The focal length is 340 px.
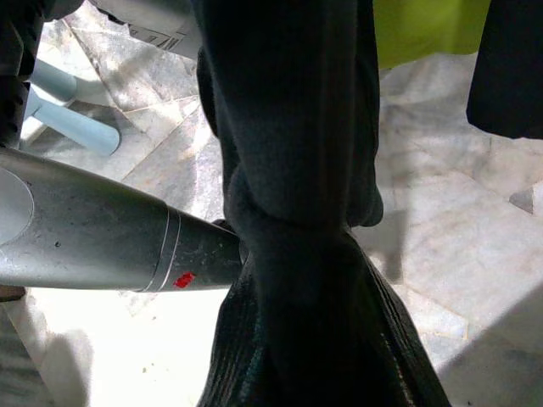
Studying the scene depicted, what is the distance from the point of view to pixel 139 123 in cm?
91.2

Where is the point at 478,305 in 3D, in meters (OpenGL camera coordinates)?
(0.404, -0.206, -0.662)

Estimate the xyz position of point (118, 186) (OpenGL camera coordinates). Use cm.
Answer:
(-11.5, 1.1, -25.7)

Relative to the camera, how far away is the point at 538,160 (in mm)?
699

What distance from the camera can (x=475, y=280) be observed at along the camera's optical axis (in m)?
0.67

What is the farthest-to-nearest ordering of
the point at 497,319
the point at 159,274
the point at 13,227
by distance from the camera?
1. the point at 497,319
2. the point at 159,274
3. the point at 13,227

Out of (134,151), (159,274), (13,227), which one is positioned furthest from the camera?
(134,151)

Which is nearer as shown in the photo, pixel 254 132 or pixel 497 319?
pixel 254 132

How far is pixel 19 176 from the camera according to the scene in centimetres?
20.7

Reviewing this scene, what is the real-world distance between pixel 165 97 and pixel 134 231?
742mm

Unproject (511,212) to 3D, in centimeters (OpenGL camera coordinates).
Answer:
(48.7, -2.5, -68.7)

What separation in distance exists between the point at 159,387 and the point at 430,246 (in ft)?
2.22

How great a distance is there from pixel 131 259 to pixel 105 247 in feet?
0.07

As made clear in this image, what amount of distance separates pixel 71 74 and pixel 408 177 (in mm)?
984

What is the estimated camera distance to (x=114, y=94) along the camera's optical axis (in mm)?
952

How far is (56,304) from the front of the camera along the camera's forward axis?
88.7cm

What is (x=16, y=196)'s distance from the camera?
0.666 ft

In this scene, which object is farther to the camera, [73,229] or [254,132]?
[73,229]

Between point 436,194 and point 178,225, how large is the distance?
61.2cm

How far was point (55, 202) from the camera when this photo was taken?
21.6cm

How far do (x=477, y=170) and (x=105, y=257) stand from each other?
2.420ft

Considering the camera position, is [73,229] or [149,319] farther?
[149,319]

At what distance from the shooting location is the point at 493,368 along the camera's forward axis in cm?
63.7
